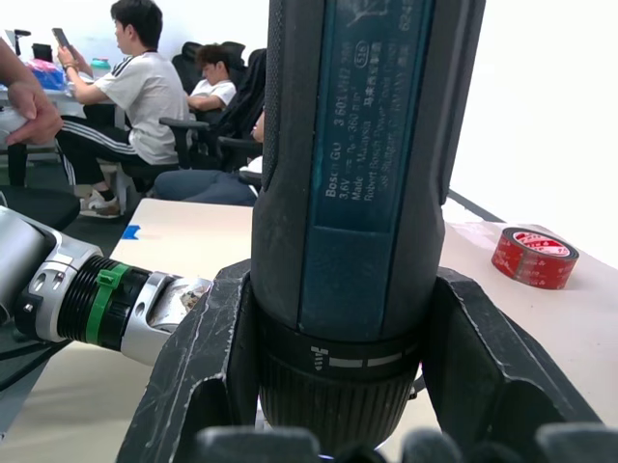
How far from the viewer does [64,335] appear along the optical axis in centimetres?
22.6

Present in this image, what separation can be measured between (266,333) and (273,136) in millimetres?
38

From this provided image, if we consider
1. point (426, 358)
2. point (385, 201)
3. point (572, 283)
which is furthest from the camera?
point (572, 283)

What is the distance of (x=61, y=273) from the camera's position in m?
0.223

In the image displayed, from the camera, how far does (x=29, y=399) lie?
0.835 feet

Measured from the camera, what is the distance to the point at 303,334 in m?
0.069

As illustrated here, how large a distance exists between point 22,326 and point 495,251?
0.582 meters

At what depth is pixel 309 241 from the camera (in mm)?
63

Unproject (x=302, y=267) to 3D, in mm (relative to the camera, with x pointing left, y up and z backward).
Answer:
(1, -7, -65)

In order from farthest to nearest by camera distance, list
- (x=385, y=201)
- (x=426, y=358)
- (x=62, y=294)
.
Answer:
(x=62, y=294), (x=426, y=358), (x=385, y=201)

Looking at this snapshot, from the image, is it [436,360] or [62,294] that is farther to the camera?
[62,294]

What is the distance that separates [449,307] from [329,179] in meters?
0.034

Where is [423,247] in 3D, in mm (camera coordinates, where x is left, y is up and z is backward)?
(-19, -3, -65)

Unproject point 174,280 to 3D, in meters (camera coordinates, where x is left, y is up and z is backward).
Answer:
(0.089, -0.034, -0.249)

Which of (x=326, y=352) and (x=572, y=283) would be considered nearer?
(x=326, y=352)

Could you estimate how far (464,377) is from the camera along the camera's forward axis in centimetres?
6.5

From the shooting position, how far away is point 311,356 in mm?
71

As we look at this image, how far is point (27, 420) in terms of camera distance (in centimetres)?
24.3

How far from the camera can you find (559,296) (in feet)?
1.697

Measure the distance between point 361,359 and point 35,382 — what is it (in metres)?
0.305

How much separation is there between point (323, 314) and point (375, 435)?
1.40 inches

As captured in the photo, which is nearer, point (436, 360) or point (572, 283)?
point (436, 360)

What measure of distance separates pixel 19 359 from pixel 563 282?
2.060ft
